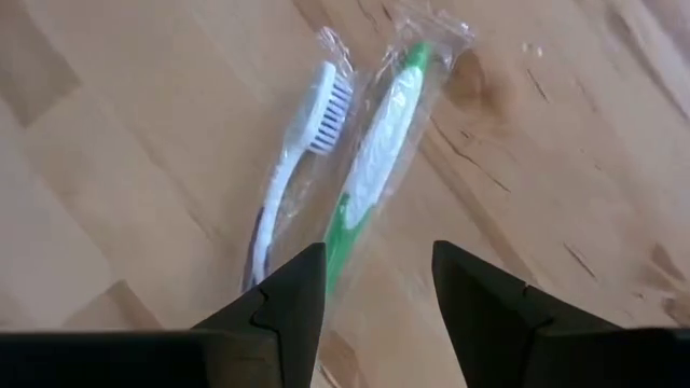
Prompt: what's the forward distance to the toothbrush @ (384, 139) from the fingertips along the gripper's pointing direction
I need it in inches. Leave out the unit.
Response: 1.1

Prompt: Is it an upward or downward move in the gripper's image to point at the toothbrush @ (384, 139)?
Response: up

